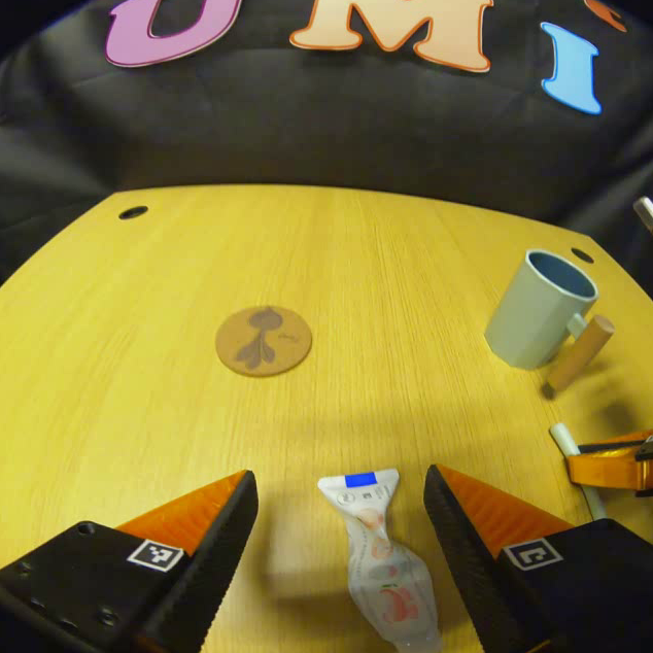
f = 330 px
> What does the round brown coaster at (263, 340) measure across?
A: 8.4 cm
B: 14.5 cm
A
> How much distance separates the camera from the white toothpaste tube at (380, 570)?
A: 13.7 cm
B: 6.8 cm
A
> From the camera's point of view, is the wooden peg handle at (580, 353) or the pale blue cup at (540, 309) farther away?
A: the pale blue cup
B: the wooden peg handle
A
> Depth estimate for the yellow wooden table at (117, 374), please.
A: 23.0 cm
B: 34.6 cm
A
